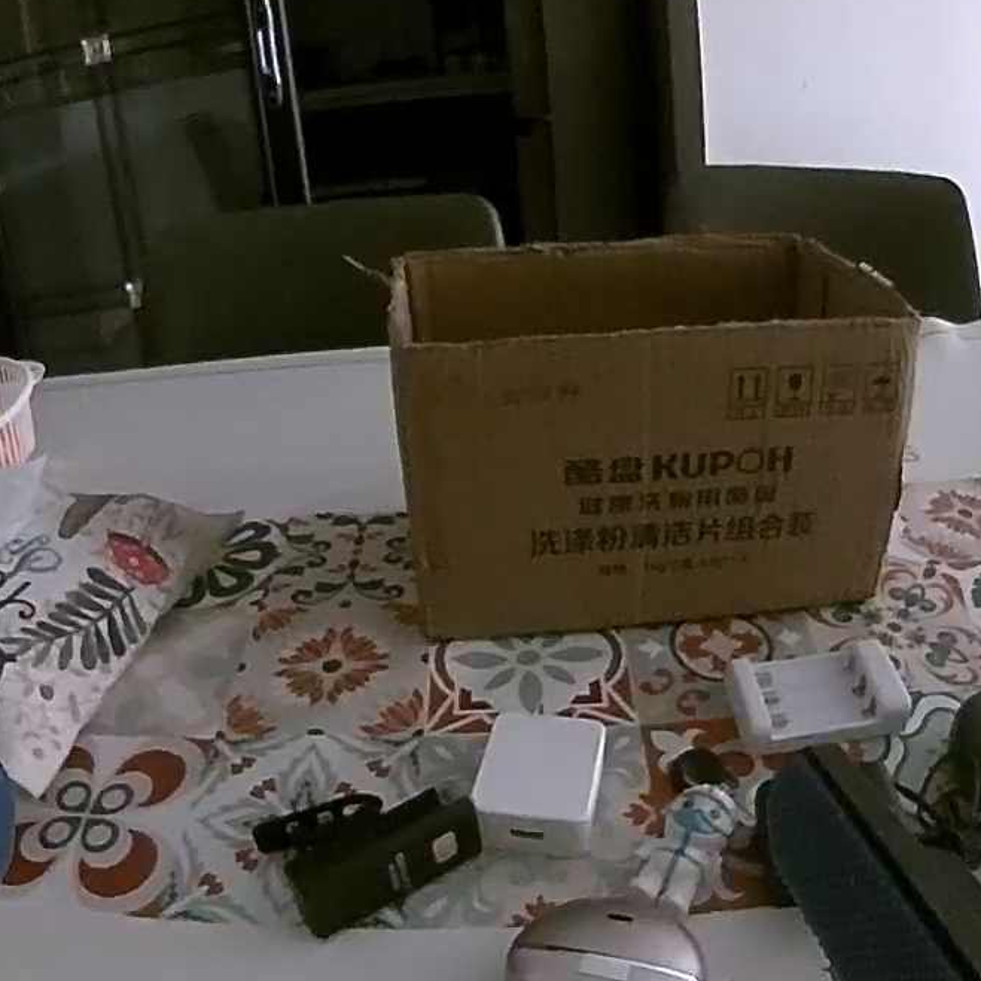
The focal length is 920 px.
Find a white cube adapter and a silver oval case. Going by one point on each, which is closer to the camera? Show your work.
White cube adapter: at (541, 789), depth ≈ 31.5 cm
Silver oval case: at (605, 965), depth ≈ 23.9 cm
Comparison: 23.9 < 31.5
Answer: silver oval case
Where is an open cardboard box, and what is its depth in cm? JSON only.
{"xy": [652, 448], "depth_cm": 36.5}
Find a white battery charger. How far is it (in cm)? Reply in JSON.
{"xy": [817, 700], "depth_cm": 35.0}
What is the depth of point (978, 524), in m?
0.456
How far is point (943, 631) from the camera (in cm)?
38.3
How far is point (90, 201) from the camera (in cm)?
168.9
